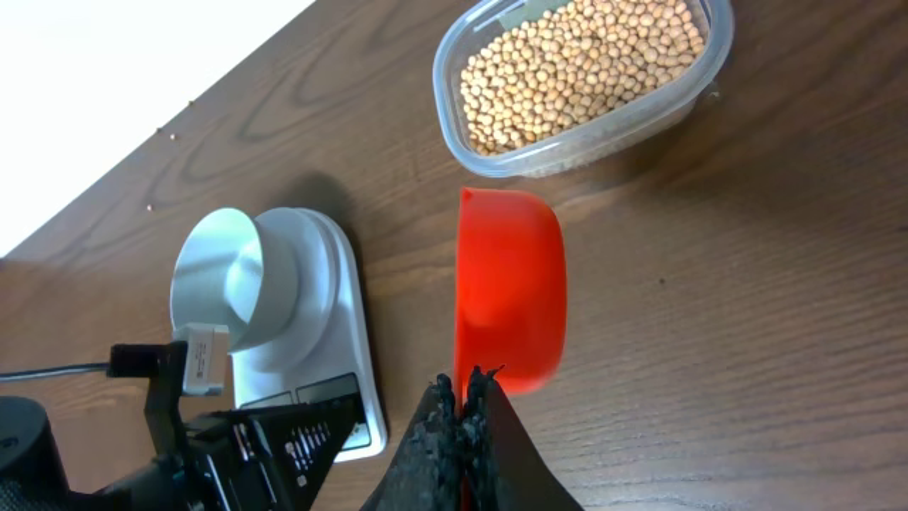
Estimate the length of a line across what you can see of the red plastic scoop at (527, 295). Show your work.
True span ≈ 2.8 cm
Endpoints: (457, 294), (566, 297)
Span in pixels = √((566 − 457)² + (297 − 294)²) = 109 px
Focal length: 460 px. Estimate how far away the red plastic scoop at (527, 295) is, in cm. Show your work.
Depth = focal length × true span ÷ span in pixels = 460 × 2.8 ÷ 109 = 11.8 cm
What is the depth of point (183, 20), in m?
0.486
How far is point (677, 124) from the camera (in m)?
0.283
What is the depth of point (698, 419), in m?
0.250
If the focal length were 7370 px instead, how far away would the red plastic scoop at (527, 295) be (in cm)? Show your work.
Depth = focal length × true span ÷ span in pixels = 7370 × 2.8 ÷ 109 = 189.3 cm
